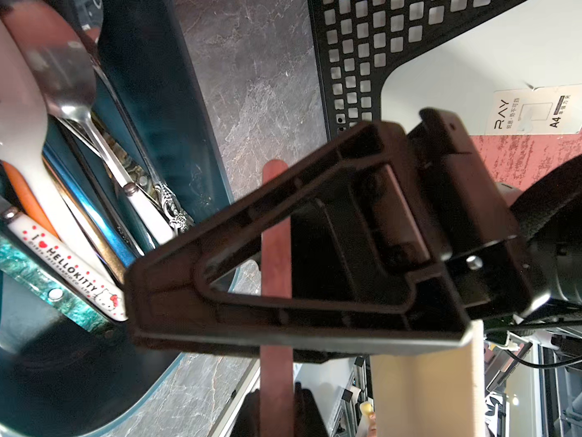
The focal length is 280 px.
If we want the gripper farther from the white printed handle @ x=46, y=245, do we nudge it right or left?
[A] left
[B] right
B
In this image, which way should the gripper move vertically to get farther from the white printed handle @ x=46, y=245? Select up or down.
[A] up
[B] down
B
